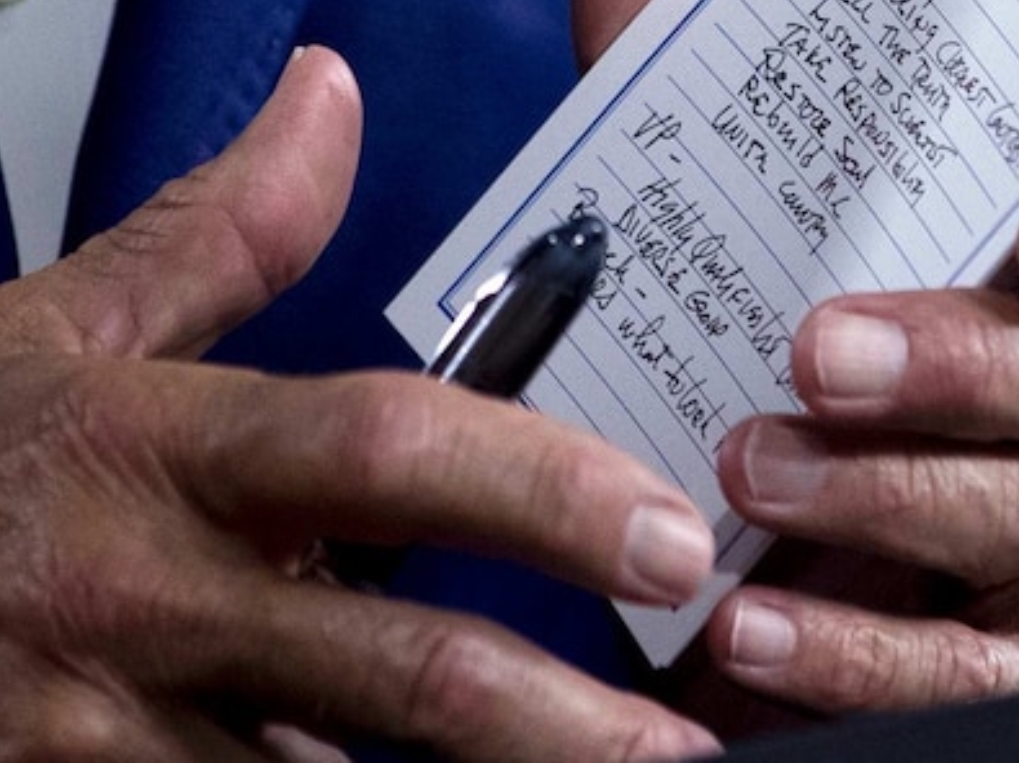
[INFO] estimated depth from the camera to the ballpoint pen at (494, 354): 527 millimetres
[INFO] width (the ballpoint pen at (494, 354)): 14 millimetres
